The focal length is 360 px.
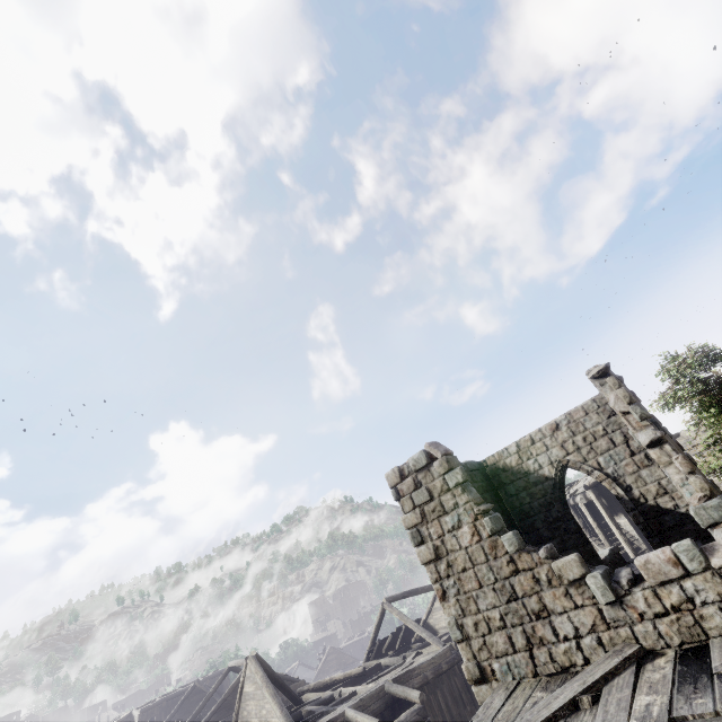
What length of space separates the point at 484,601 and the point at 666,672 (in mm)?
3287

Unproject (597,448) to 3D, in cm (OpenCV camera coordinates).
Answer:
(769, 285, 1175)

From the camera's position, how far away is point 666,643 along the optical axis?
602cm

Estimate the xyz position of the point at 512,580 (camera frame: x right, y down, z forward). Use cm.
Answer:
(325, 469, 772)

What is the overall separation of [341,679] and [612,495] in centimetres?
2075

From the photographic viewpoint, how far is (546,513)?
12398mm

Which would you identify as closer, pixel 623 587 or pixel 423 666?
pixel 623 587

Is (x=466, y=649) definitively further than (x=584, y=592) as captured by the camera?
Yes

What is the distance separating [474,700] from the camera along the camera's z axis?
18.6 meters

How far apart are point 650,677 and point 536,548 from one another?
254 centimetres

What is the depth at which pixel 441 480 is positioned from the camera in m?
9.20

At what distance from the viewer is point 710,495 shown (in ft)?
21.5

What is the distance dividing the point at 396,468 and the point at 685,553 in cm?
601

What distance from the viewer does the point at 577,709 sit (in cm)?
552

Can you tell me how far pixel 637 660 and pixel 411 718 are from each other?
13.4 metres

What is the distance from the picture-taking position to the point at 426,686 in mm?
18047

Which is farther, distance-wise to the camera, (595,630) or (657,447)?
(657,447)

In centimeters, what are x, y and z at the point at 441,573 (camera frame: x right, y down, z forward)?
(196, 517, 878)

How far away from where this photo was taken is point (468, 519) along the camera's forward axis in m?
8.56

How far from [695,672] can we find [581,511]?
2353 centimetres

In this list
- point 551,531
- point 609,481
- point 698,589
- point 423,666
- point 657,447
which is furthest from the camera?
point 423,666

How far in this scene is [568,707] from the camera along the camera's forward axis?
5.51 m

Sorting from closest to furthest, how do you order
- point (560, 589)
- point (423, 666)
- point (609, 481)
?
point (560, 589) → point (609, 481) → point (423, 666)
